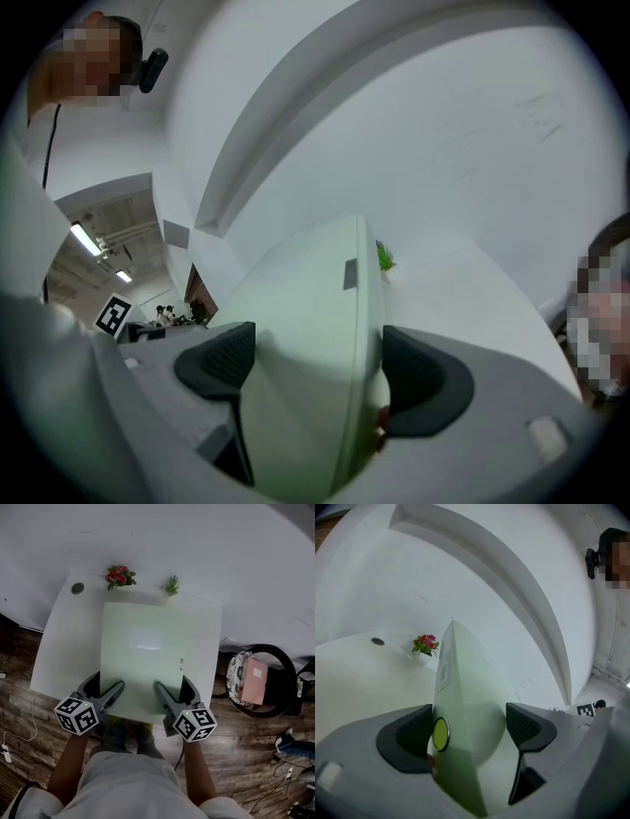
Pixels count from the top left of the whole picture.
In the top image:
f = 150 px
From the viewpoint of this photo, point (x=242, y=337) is 7.2 centimetres away.
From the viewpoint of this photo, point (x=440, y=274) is 33.9 centimetres away.
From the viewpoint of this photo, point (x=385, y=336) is 7.3 centimetres away.
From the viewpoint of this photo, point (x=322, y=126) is 42.5 centimetres away.
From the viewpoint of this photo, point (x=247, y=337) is 7.6 centimetres away.
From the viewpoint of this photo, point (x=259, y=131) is 51.2 centimetres away.
